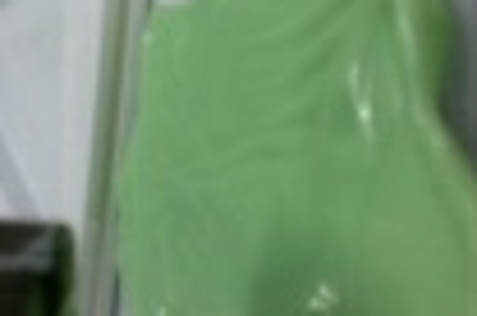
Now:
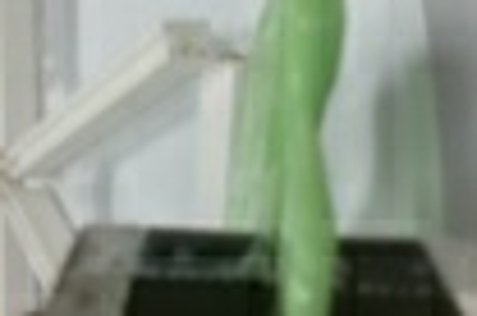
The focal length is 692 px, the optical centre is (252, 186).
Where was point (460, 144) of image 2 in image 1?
out of view
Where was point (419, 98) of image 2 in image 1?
out of view
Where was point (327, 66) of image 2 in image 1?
moved
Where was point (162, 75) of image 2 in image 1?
out of view
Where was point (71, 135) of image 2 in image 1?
out of view
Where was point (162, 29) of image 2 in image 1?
out of view
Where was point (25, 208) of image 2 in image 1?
out of view
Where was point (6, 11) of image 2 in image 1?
out of view
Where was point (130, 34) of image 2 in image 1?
out of view
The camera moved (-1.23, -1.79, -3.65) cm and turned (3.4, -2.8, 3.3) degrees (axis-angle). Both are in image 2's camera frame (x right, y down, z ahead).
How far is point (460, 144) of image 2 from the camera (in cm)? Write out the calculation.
Match in image 1: out of view, so can't triangulate
Depth ~ 9.2 cm
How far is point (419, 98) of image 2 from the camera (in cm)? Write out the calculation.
Match in image 1: out of view, so can't triangulate
Depth ~ 9.7 cm
